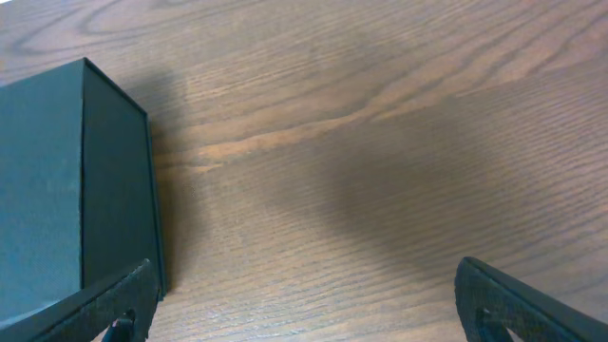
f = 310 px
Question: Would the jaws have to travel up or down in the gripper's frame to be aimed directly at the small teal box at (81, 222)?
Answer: down

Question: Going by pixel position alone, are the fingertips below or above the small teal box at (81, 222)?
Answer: below

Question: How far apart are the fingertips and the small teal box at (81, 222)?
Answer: 0.159 metres

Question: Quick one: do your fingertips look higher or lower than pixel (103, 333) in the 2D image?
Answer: higher

